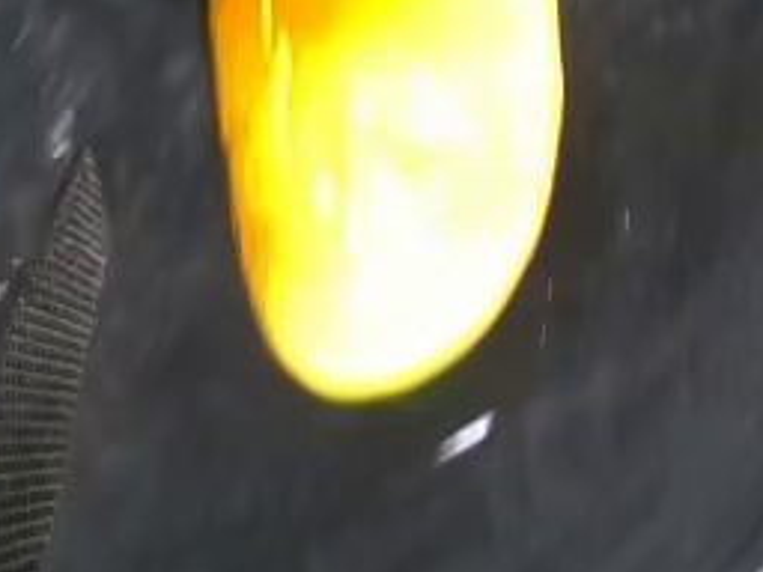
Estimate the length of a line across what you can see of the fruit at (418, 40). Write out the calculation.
Actual size ≈ 5.8 cm
Endpoints: (213, 45), (559, 37)
Size in the image = √((559 - 213)² + (45 - 37)²) = 346 px
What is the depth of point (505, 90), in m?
0.158
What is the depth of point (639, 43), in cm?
23.4
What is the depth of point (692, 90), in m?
0.253
